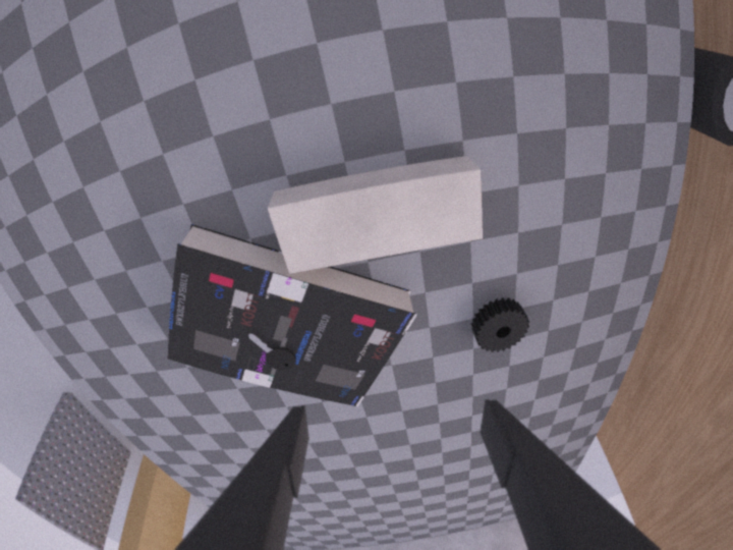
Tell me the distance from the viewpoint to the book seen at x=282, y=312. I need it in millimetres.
Its depth is about 293 millimetres.
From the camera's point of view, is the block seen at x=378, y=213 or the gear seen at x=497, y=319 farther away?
Looks like the gear.
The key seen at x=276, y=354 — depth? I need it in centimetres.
Roughly 31.6 centimetres from the viewpoint.
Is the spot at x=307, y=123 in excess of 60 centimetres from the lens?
no
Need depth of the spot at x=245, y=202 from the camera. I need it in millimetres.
Roughly 273 millimetres.
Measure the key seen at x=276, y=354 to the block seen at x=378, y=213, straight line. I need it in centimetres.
Estimated: 15.3 centimetres.
